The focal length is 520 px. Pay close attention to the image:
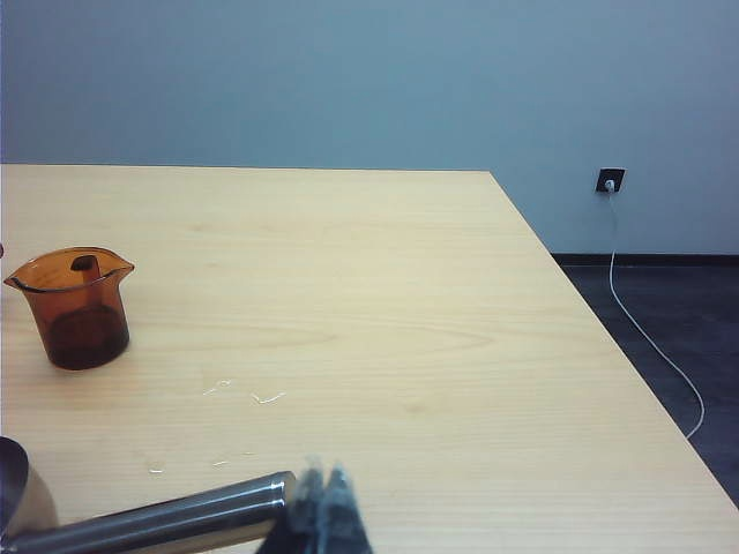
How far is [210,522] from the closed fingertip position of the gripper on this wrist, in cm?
9.4

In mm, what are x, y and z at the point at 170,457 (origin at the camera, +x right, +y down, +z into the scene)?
(-110, 97, 281)

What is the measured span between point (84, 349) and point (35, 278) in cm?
5.3

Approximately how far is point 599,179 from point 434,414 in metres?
1.787

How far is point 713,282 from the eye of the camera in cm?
207.5

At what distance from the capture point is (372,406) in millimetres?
320

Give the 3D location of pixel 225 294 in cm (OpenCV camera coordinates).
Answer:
(-12.2, 1.6, 42.4)

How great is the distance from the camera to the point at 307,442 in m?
0.294

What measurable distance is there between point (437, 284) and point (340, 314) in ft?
0.315

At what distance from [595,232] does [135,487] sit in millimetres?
2011

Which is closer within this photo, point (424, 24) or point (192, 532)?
point (192, 532)

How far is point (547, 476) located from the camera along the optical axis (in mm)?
281

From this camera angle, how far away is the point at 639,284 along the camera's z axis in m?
2.036

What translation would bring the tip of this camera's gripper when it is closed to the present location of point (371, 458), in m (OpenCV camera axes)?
(0.006, 0.063, 0.190)

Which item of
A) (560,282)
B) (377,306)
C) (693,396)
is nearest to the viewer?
(377,306)

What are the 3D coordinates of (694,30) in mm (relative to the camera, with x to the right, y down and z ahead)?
(1005, -774, 1657)

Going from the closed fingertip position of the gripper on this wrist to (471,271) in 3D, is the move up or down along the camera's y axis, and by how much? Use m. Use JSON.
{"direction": "up", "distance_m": 0.040}

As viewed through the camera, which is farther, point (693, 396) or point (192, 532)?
point (693, 396)

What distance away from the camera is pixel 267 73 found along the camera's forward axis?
150.2 cm

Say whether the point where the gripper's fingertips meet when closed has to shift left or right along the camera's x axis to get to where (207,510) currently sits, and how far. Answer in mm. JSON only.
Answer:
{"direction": "left", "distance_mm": 45}

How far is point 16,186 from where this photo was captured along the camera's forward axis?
24.08 inches

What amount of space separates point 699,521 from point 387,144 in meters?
1.516

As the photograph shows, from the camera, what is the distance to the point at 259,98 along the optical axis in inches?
60.30

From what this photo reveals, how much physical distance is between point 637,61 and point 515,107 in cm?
41.1

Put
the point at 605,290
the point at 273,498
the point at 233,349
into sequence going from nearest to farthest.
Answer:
the point at 273,498, the point at 233,349, the point at 605,290

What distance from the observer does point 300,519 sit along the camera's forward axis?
3.28 inches

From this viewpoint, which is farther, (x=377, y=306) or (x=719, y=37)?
(x=719, y=37)
